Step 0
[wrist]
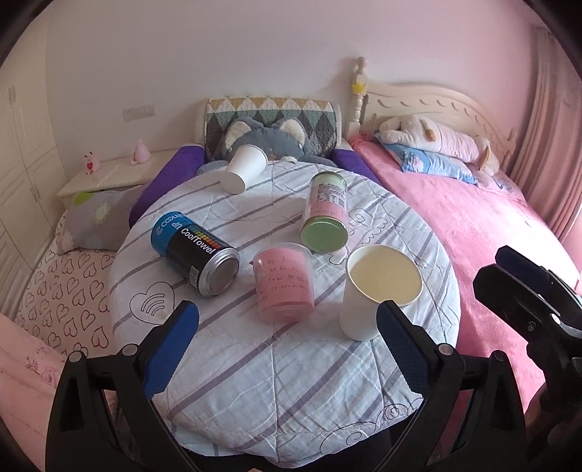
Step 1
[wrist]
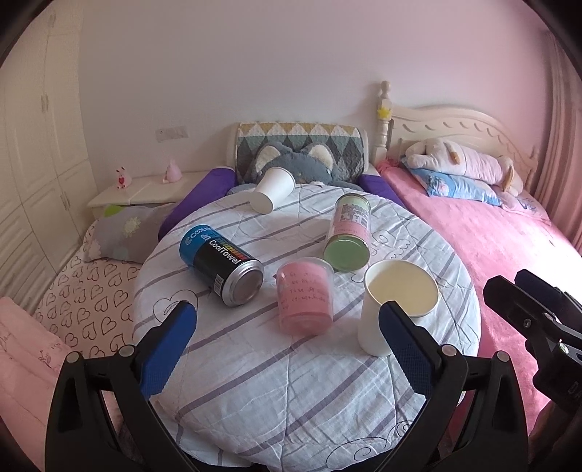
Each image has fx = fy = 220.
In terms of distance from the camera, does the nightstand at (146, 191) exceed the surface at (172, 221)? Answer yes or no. yes
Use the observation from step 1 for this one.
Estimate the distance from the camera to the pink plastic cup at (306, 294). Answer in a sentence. Relative to the camera, the pink plastic cup at (306, 294) sits at a depth of 21.6 cm.
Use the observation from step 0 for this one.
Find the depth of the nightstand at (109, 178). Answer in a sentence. The camera is separated from the nightstand at (109, 178) by 97.6 cm.
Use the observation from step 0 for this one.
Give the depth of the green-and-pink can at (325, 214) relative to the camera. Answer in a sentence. Judging by eye, the green-and-pink can at (325, 214) is 28.0 cm from the camera.
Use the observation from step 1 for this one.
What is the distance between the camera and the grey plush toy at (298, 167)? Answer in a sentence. The picture puts the grey plush toy at (298, 167) at a depth of 97.8 cm.
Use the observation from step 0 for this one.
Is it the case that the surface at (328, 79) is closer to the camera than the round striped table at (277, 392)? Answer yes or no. no
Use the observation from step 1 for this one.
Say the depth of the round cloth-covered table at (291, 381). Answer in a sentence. Measured from the camera, the round cloth-covered table at (291, 381) is 18.5 cm away.
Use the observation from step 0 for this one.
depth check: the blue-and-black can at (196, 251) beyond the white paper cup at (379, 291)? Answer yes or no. yes
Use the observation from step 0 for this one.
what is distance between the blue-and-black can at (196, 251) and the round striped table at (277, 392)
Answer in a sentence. A straight line from the blue-and-black can at (196, 251) to the round striped table at (277, 392) would be 16.4 cm long.
